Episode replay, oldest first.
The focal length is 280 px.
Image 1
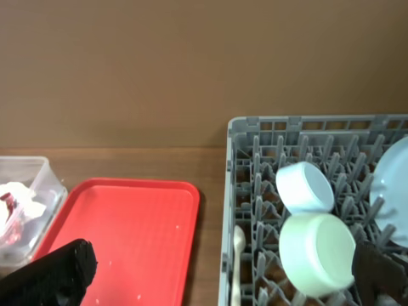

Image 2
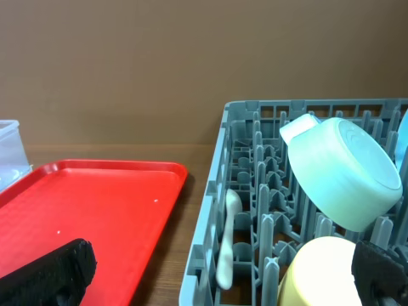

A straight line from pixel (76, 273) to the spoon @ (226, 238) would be twenty-four centimetres long.
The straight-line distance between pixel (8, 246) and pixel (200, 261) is thirty centimetres.
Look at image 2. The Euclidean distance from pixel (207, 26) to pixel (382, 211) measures forty-four centimetres.
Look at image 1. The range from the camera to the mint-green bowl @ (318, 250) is thirty-three centimetres.
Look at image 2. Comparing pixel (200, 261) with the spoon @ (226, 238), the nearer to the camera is pixel (200, 261).
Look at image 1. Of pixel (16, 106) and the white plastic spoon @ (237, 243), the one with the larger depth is pixel (16, 106).
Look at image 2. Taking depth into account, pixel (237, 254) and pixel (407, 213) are nineteen centimetres apart.
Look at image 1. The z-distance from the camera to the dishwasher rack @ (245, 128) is sixty-three centimetres.
